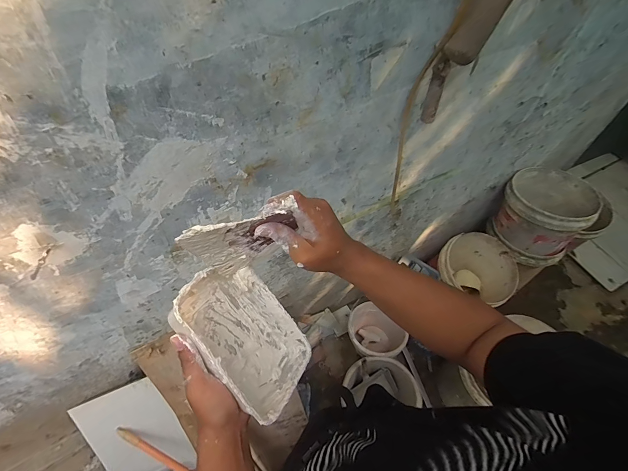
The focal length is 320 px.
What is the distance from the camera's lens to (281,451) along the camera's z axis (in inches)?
47.67

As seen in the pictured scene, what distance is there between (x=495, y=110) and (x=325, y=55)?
2.136 ft

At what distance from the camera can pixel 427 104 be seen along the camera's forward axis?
27.35 inches

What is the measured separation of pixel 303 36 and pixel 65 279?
0.612m

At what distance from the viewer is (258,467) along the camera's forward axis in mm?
1051

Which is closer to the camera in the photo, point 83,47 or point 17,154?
point 83,47

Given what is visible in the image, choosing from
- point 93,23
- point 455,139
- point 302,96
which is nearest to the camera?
point 93,23

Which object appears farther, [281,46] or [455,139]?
[455,139]

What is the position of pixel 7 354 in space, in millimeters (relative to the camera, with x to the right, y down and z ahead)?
(-657, 254, 681)

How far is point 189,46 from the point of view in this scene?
1.348 ft

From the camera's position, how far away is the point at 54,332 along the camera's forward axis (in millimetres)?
708

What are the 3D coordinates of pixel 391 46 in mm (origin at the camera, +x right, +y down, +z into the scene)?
(137, -336, 566)

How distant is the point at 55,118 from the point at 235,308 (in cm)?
32.9

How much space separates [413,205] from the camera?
1.124m

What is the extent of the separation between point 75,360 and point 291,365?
2.438 ft

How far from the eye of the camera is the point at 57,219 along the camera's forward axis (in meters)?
0.505

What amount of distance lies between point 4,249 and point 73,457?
1.157 meters

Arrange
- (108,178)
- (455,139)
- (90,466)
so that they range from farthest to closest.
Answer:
(90,466), (455,139), (108,178)

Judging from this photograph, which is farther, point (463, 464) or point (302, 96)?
point (302, 96)

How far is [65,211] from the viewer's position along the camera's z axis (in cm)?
50.0

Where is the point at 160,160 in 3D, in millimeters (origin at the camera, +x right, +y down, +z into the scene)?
(-247, -121, 513)

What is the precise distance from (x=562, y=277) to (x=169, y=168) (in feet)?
7.377

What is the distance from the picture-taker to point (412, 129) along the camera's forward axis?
2.594ft
